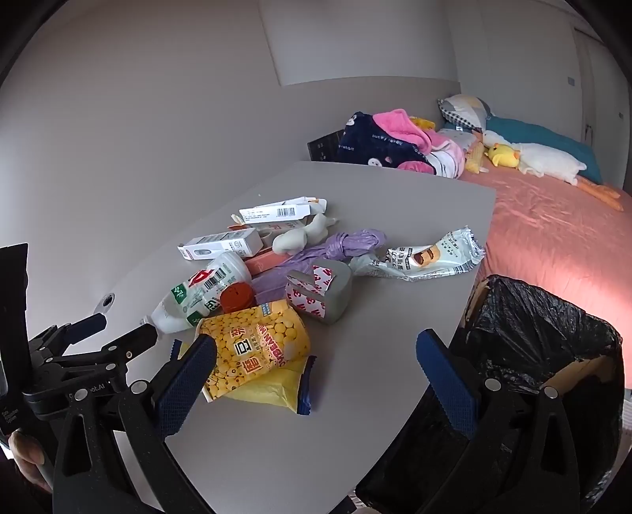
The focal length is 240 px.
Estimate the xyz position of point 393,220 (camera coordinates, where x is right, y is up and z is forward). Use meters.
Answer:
(0.105, 0.061, 0.316)

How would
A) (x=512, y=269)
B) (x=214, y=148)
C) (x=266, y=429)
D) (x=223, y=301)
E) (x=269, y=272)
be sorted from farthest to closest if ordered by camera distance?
(x=512, y=269), (x=214, y=148), (x=269, y=272), (x=223, y=301), (x=266, y=429)

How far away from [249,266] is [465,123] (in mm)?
1832

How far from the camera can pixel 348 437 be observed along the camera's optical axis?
0.14 m

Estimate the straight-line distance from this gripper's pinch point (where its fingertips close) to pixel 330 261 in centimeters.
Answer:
7.5

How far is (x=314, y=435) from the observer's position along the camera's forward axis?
0.14 meters

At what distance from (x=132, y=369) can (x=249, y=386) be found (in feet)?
0.61

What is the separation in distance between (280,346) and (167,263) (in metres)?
0.32

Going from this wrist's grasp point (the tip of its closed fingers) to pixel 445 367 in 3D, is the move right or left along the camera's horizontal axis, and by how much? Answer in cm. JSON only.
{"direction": "right", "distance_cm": 4.6}

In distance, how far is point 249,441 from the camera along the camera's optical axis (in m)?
0.15

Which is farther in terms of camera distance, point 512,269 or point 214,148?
point 512,269

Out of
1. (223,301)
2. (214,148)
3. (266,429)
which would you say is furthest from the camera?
(214,148)

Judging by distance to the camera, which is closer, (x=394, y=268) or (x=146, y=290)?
(x=394, y=268)

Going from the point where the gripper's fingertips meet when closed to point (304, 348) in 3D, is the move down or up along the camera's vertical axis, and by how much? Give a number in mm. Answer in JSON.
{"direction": "down", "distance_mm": 23}

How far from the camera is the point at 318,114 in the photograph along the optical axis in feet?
2.02

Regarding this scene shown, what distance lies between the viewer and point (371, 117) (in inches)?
22.77

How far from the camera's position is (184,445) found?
0.470ft

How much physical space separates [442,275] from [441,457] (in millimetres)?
212

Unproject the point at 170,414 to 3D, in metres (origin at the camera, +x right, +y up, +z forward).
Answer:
(-0.047, -0.047, 0.056)

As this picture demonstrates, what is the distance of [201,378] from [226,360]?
0.247 feet

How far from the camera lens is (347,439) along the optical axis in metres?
0.14

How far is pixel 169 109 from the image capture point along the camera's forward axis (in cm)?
33.1

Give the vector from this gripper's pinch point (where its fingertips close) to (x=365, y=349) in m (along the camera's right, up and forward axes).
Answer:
(0.039, -0.033, 0.061)

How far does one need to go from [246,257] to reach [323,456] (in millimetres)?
232

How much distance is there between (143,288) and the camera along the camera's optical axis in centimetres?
33.2

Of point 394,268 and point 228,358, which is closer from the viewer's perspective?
point 228,358

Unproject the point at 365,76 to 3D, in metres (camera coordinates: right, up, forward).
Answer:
(0.186, 0.713, 0.695)
